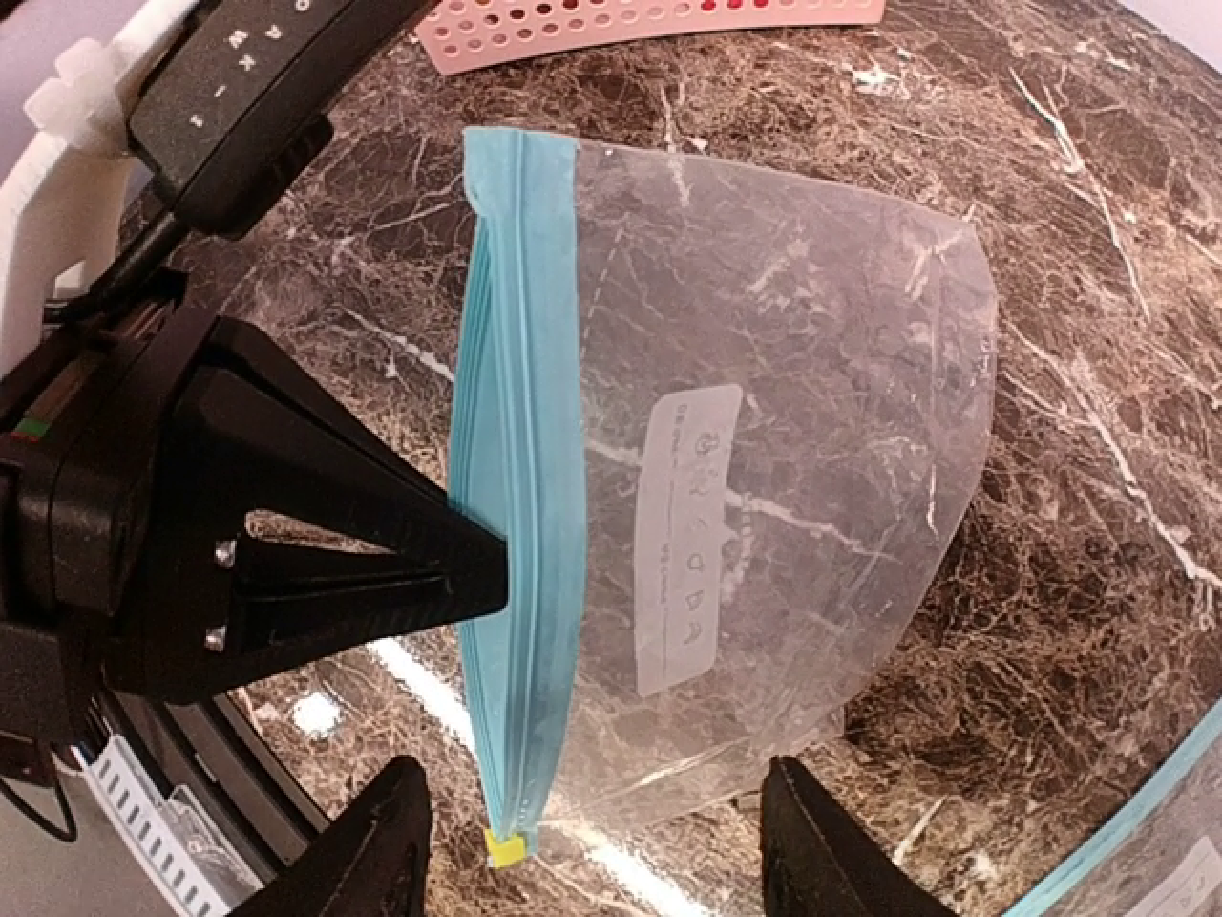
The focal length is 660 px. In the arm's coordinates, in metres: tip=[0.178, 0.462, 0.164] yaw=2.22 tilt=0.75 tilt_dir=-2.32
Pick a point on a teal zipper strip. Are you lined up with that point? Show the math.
Teal zipper strip: pixel (516, 447)
Where the gripper would land if it went straight down: (661, 706)
Error right in the picture ~ -0.010 m
Error up in the picture ~ 0.054 m
Picture right, in the arm's axes = (cos(yaw), sin(yaw)) = (cos(2.22), sin(2.22)) = (-0.605, 0.797)
Picture up, in the arm's axes = (-sin(yaw), cos(yaw)) = (-0.797, -0.605)
Move = error right * picture right + error up * picture up = -0.010 * (-0.605, 0.797) + 0.054 * (-0.797, -0.605) = (-0.037, -0.041) m
Target = tip + move = (0.178, 0.462) + (-0.037, -0.041) = (0.141, 0.421) m
Length of the move = sqrt((-0.037)**2 + (-0.041)**2) = 0.055 m
Lined up (within 0.02 m)? 0.055 >= 0.02, so no
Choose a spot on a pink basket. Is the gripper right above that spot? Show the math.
Pink basket: pixel (464, 33)
Where the gripper would land if it went straight down: (661, 706)
Error right in the picture ~ -0.089 m
Error up in the picture ~ 0.340 m
Picture right, in the arm's axes = (cos(yaw), sin(yaw)) = (cos(2.22), sin(2.22)) = (-0.605, 0.797)
Picture up, in the arm's axes = (-sin(yaw), cos(yaw)) = (-0.797, -0.605)
Move = error right * picture right + error up * picture up = -0.089 * (-0.605, 0.797) + 0.340 * (-0.797, -0.605) = (-0.217, -0.277) m
Target = tip + move = (0.178, 0.462) + (-0.217, -0.277) = (-0.039, 0.185) m
Length of the move = sqrt((-0.217)**2 + (-0.277)**2) = 0.352 m
Lined up (within 0.02 m)? 0.352 >= 0.02, so no
